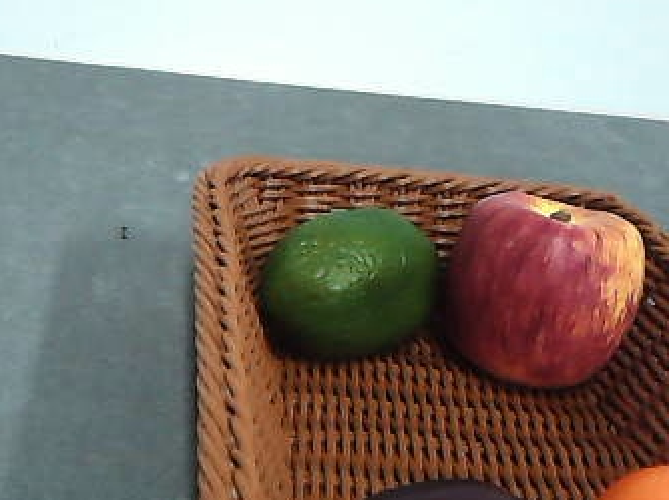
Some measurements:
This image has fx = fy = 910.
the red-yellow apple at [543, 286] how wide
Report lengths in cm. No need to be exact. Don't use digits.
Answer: seven centimetres
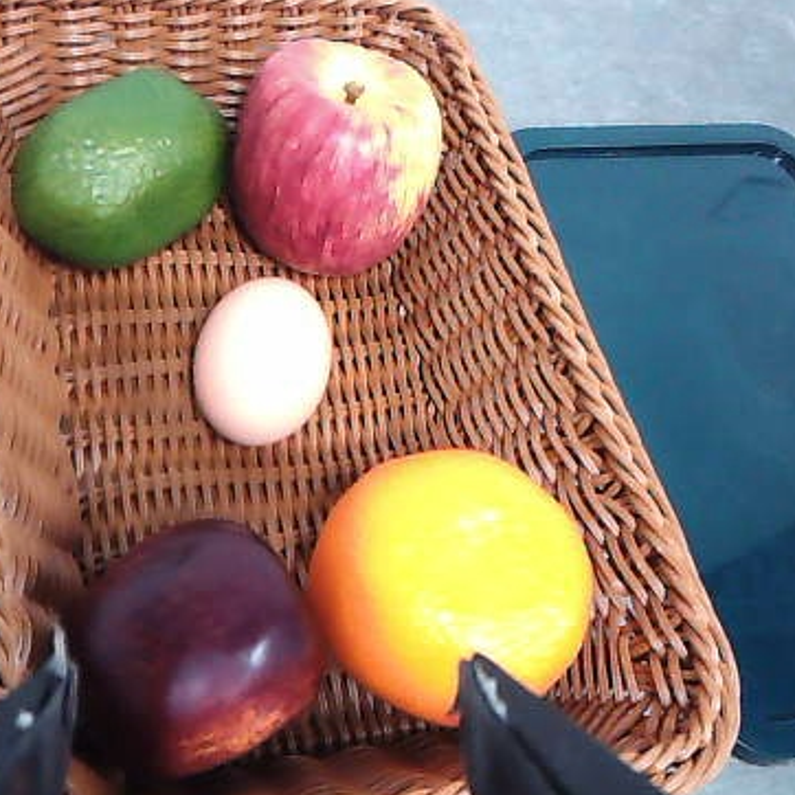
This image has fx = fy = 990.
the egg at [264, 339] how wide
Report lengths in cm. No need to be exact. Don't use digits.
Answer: four centimetres
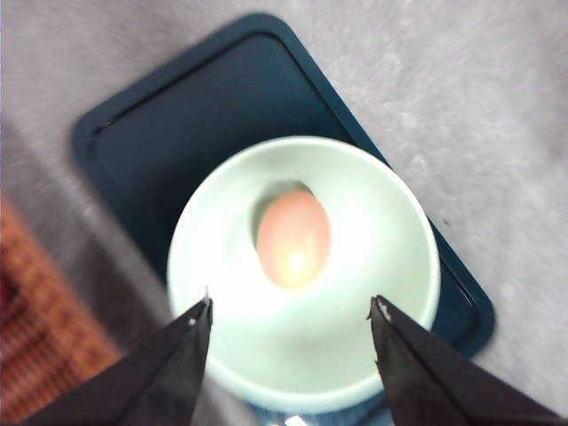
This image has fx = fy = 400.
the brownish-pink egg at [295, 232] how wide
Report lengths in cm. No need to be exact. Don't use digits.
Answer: five centimetres
